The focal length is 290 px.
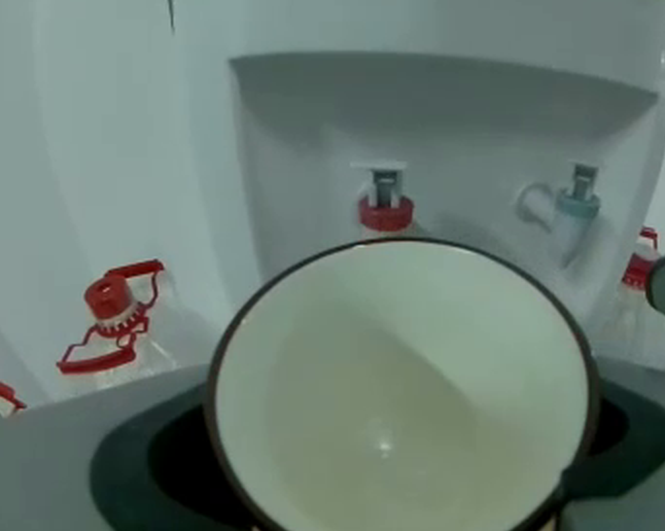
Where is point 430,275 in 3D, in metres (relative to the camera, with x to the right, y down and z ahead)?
(0.030, 0.004, 0.088)

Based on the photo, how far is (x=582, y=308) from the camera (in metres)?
0.196

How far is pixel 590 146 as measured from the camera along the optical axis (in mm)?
130

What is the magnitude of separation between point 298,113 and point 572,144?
0.165m

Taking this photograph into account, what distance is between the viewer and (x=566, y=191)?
4.79 inches

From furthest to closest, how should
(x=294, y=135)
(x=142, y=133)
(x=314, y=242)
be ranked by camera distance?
1. (x=142, y=133)
2. (x=314, y=242)
3. (x=294, y=135)

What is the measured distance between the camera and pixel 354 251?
0.096 metres

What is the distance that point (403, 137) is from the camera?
0.137 metres

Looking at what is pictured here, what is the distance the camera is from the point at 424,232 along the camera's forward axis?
0.171 m

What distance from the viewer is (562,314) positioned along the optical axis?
6.6cm

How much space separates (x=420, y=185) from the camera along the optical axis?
153mm

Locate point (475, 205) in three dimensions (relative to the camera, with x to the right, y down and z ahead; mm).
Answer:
(87, -35, 161)

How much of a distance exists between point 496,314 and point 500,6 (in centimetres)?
11.8

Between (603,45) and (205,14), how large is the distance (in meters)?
0.179

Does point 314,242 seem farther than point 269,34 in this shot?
Yes

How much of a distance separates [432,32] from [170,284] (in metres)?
0.481

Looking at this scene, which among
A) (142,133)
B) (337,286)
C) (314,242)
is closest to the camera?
(337,286)

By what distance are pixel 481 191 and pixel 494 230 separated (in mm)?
32

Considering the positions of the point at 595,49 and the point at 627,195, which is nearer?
the point at 595,49

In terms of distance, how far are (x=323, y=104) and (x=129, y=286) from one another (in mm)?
423

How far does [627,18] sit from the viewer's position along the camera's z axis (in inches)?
2.50

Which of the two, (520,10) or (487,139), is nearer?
(520,10)

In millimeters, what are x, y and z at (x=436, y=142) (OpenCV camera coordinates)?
(54, -65, 138)
